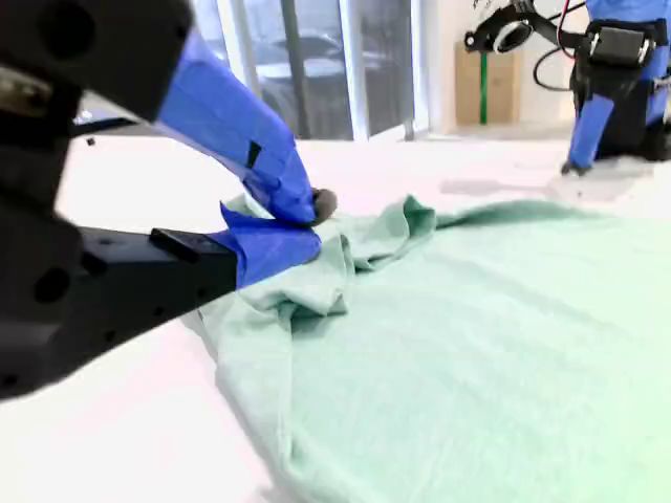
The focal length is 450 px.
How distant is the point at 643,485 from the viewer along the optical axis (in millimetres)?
133

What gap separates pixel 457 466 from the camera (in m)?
0.142

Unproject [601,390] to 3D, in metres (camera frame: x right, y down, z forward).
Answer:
(0.092, 0.062, 0.175)

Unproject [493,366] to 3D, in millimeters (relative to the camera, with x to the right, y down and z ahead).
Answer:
(56, 57, 190)

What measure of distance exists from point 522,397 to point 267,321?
0.390ft

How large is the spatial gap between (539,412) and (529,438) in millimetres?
15

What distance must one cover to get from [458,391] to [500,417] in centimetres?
1.9

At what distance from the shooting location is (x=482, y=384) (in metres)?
0.179

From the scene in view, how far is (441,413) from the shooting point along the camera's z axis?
164mm

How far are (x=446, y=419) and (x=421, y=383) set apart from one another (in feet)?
0.070

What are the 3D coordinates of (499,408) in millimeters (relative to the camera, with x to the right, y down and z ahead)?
(51, 66, 166)

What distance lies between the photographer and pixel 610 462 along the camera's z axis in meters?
0.142

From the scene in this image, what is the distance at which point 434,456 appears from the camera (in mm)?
146

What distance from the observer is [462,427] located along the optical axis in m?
0.158

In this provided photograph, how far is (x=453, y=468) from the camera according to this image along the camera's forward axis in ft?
0.463

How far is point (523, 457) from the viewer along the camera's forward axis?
14.5cm
